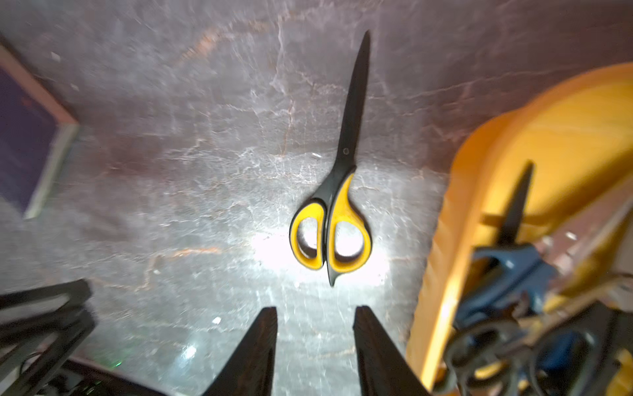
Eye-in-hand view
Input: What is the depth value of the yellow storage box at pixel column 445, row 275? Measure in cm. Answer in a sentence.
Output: Measured from the camera, the yellow storage box at pixel column 445, row 275 is 11.9 cm away.
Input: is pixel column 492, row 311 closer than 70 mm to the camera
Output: no
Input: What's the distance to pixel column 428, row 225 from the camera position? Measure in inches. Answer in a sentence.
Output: The estimated depth of pixel column 428, row 225 from the camera is 6.9 in.
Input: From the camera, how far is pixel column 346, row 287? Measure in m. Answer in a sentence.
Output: Pixel column 346, row 287 has a depth from the camera of 0.199 m.
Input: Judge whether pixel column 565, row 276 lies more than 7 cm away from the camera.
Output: yes
